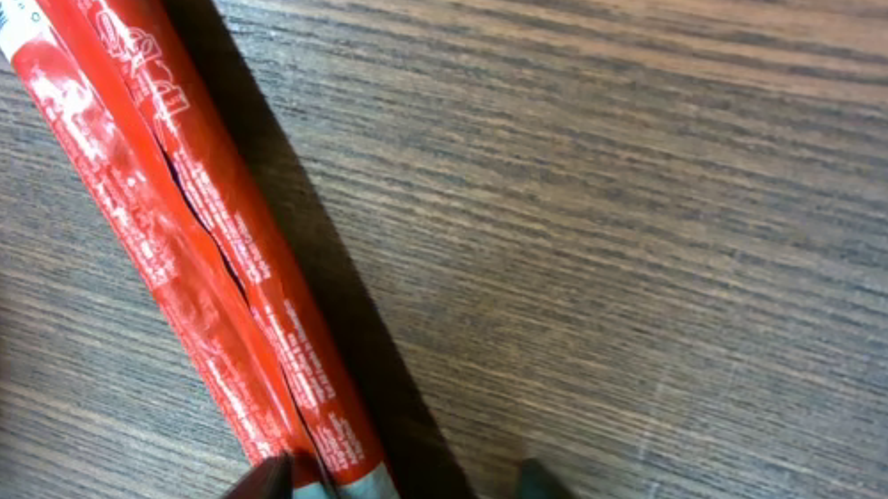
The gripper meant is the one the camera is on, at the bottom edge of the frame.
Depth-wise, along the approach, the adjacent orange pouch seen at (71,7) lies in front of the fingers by 0.022m.
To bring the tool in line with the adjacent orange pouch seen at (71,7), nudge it left.
